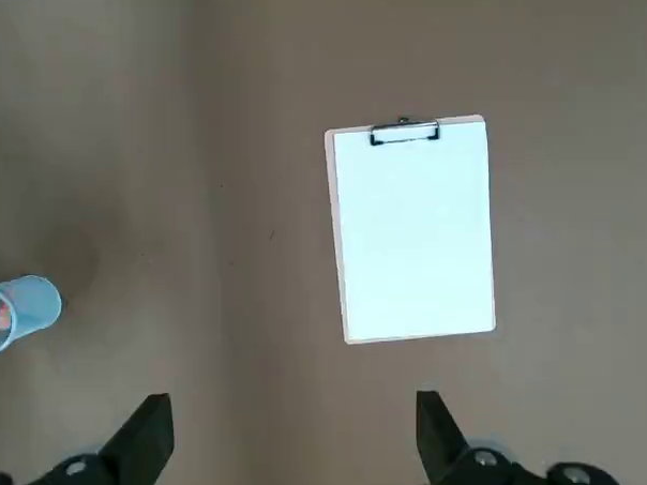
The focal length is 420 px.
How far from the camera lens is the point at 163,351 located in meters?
0.62

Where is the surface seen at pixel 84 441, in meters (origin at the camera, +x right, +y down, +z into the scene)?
(-0.372, 0.310, 0.631)

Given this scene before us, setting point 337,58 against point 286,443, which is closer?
point 337,58

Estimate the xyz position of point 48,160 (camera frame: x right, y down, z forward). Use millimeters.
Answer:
(-397, -119, 593)

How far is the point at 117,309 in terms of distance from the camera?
2.006ft

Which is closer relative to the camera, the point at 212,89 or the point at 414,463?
the point at 212,89

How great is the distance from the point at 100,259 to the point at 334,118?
39.8 centimetres

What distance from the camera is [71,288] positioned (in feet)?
2.00

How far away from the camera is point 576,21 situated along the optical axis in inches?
22.25

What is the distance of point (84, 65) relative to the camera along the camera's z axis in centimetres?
58.0

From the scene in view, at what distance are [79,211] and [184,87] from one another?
0.776 feet

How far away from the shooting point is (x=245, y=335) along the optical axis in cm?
61.2

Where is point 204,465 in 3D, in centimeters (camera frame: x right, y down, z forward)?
(-18.5, 34.5, 63.1)

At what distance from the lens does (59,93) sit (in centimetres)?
58.4

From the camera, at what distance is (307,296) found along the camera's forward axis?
60.5cm

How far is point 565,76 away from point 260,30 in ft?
1.39

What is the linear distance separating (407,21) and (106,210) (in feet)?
1.64

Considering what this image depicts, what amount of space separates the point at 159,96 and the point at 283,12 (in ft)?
0.69

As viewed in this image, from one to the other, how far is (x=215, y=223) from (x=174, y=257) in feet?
0.26

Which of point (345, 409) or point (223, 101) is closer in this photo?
point (223, 101)

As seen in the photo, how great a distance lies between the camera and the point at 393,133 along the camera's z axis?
1.882 feet
